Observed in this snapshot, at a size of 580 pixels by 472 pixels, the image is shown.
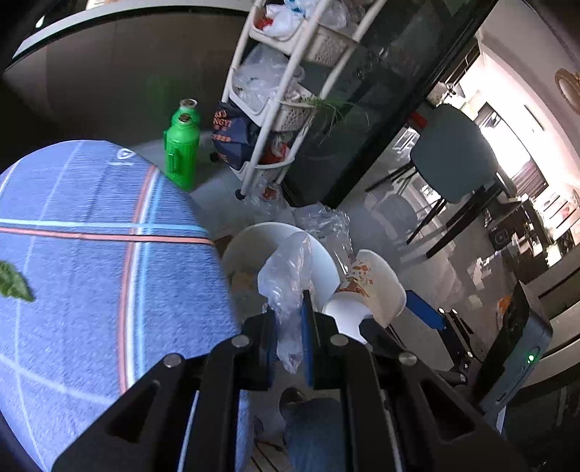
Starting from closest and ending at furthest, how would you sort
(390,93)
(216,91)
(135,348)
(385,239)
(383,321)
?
(135,348)
(383,321)
(390,93)
(216,91)
(385,239)

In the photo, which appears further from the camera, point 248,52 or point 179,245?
point 248,52

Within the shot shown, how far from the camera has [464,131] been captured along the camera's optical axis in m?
0.76

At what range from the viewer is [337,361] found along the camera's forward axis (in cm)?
7.0

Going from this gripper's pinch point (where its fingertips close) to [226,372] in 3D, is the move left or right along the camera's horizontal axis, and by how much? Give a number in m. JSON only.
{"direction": "left", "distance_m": 0.020}

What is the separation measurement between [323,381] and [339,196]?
0.88 metres

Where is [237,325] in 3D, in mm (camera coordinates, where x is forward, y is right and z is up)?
(188, -48, -76)

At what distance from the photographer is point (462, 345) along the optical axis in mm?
150

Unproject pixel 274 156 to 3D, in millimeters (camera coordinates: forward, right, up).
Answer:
(927, -70, 369)

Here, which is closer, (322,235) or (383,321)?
(383,321)

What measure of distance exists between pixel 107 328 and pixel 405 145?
339.7 cm

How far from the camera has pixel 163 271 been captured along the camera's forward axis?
18.2 centimetres

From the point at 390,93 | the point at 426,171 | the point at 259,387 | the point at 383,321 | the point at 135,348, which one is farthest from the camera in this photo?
the point at 426,171

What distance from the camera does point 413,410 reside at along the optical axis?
0.137 ft

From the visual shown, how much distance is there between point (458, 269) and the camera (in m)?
1.58

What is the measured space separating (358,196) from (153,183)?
137.8 centimetres

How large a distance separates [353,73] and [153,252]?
30.43 inches

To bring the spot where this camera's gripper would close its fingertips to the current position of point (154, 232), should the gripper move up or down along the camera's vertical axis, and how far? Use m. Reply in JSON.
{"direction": "up", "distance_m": 0.043}

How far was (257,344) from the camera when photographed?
78mm

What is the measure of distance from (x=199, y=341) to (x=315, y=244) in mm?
273

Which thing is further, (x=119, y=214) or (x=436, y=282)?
(x=436, y=282)

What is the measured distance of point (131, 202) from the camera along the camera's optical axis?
0.20m

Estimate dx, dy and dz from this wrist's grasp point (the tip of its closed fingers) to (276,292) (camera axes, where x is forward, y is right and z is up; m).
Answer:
(-0.008, -0.008, 0.006)

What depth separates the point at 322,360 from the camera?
0.234ft

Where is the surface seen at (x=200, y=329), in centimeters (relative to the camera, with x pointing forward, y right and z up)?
(17.0, -7.8, -7.6)

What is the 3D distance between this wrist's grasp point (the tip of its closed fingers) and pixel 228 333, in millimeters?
85

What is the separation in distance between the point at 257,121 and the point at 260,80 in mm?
179
